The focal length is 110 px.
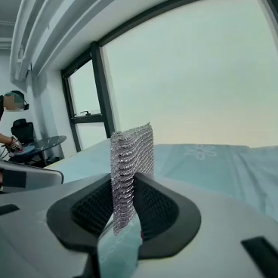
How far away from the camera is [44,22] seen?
0.513m

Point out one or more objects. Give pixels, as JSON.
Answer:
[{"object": "mesh scrubber", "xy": [131, 159]}]

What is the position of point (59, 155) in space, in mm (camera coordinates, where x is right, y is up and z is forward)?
(-1440, -353, 1841)

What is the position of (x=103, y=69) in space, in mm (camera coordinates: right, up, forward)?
(-388, 775, 1090)

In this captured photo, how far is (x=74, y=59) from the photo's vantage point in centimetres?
122.5

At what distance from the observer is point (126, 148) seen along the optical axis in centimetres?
8.9

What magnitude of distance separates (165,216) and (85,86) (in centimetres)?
167.1

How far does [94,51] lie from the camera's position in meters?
0.979

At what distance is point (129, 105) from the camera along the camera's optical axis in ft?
3.650

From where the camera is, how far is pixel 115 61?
999mm

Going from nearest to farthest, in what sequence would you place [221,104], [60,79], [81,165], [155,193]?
[155,193] < [81,165] < [221,104] < [60,79]

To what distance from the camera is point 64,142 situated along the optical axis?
1.705 m

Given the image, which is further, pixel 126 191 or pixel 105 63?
pixel 105 63

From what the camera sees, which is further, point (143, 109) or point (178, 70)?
point (143, 109)

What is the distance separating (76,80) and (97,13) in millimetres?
1104

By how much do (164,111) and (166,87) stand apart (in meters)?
0.205

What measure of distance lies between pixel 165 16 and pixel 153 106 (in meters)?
0.794

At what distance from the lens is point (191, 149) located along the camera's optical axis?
0.567 metres
